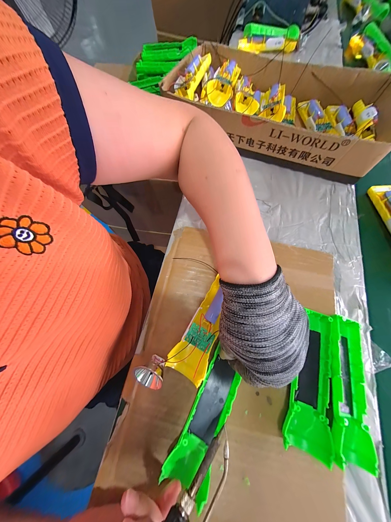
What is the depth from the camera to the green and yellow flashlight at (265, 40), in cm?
48.6
